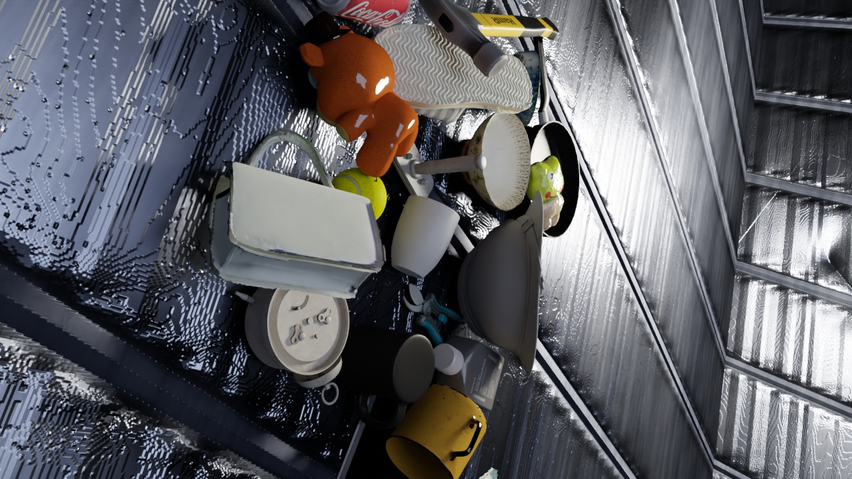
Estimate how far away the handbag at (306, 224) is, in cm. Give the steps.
Edge pixels: (208, 250), (384, 251)
Real size ~ 17.2 cm
Size in the image = sqrt((384 - 208)**2 + (251 - 250)**2) = 176 px
Focal length ~ 610 px
Distance = focal length * real size / size in the image = 610 * 17.2 / 176 = 59.6 cm
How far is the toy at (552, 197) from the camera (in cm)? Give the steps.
Edge pixels: (548, 156), (546, 230)
Real size ~ 12.0 cm
Size in the image = sqrt((548 - 546)**2 + (230 - 156)**2) = 74 px
Distance = focal length * real size / size in the image = 610 * 12.0 / 74 = 98.9 cm
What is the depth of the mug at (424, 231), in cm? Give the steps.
Edge pixels: (437, 201), (405, 273)
Real size ~ 10.3 cm
Size in the image = sqrt((437 - 405)**2 + (273 - 201)**2) = 79 px
Distance = focal length * real size / size in the image = 610 * 10.3 / 79 = 79.5 cm
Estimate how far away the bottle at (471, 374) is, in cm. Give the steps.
Edge pixels: (479, 340), (465, 395)
Real size ~ 8.0 cm
Size in the image = sqrt((479 - 465)**2 + (395 - 340)**2) = 57 px
Distance = focal length * real size / size in the image = 610 * 8.0 / 57 = 85.6 cm
